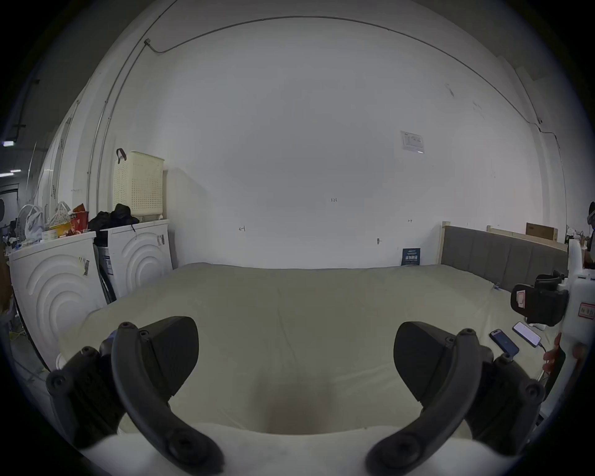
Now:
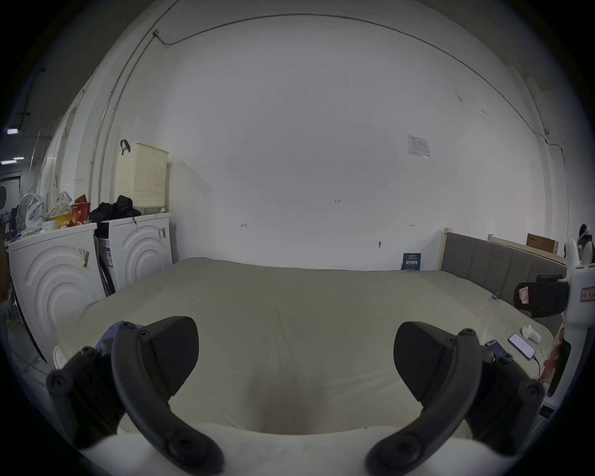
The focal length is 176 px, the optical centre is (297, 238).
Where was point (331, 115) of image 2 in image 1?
[323, 115]
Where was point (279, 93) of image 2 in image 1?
[271, 96]
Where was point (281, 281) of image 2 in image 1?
[281, 282]
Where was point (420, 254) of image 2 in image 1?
[419, 249]
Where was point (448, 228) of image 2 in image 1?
[446, 221]
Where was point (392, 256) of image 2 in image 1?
[391, 252]
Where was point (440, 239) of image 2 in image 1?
[439, 233]
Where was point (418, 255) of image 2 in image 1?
[418, 250]
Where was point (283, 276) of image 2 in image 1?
[283, 277]
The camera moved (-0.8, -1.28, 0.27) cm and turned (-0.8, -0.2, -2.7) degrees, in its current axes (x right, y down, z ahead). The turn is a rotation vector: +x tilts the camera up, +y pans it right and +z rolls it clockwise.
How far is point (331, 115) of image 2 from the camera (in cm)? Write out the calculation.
Match in image 1: (323, 115)
Lens distortion: too large to triangulate
Estimated depth ≈ 105.2 cm
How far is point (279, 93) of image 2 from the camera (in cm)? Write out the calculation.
Match in image 1: (271, 96)
Lens distortion: too large to triangulate
Estimated depth ≈ 103.0 cm
